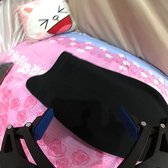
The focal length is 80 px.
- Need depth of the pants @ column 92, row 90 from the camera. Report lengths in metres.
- 0.186m or so.
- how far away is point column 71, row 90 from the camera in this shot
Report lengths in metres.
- Looks like 0.182m.
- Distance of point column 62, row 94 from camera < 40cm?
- yes
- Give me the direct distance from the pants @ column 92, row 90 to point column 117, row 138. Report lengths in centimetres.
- Roughly 12.1cm in a straight line.
